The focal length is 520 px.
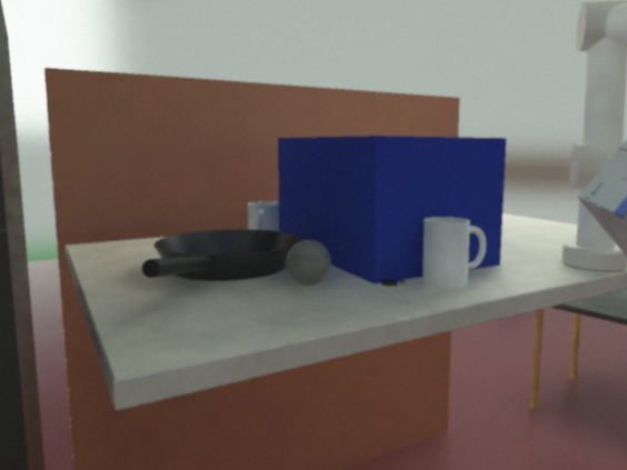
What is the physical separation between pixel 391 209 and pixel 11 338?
505mm

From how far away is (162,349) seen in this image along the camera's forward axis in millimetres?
543

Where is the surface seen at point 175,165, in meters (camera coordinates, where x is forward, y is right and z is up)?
(1.311, -0.340, 0.174)

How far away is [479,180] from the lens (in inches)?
32.95

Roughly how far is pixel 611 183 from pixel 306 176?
1.850 feet

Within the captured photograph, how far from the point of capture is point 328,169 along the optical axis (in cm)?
88.2

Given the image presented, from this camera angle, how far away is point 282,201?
107.8 centimetres

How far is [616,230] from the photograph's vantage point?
20.69 inches

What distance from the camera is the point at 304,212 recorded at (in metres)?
0.987

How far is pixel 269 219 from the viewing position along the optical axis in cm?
112.9

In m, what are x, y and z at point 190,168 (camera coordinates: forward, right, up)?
(1.329, -0.307, 0.169)

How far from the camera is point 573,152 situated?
87.5 centimetres

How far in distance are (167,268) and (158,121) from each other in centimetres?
74.8

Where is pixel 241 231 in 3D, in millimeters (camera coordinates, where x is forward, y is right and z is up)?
(1005, -136, 7)

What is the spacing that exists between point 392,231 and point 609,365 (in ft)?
7.185

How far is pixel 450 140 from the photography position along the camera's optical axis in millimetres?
798
